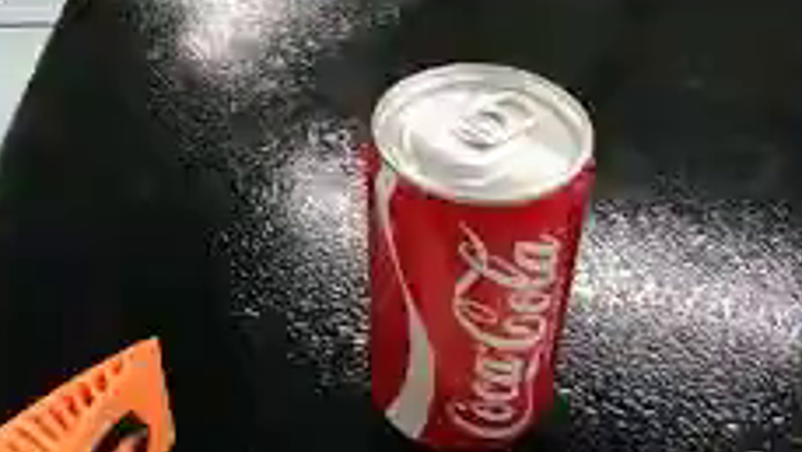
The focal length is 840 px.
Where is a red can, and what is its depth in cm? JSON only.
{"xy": [481, 152], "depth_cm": 19.9}
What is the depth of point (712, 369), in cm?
28.4
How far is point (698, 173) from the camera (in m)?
0.364
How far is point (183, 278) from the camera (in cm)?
30.4
